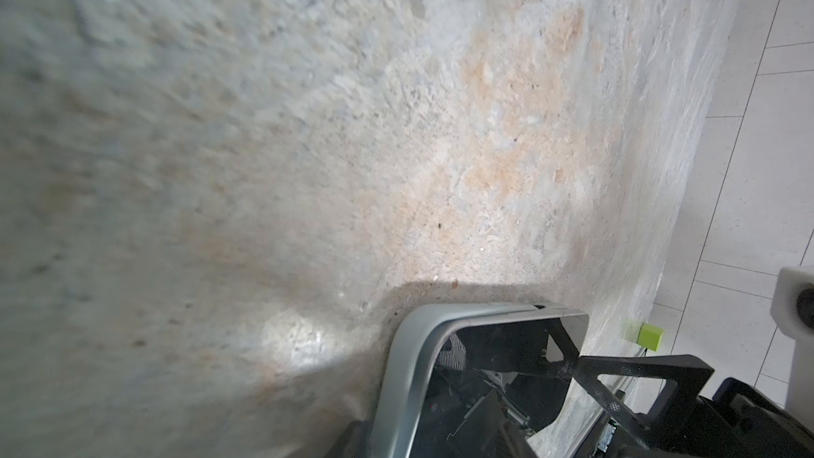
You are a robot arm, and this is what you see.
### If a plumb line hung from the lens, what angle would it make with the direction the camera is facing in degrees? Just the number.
43

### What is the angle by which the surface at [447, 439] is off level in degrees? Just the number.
2

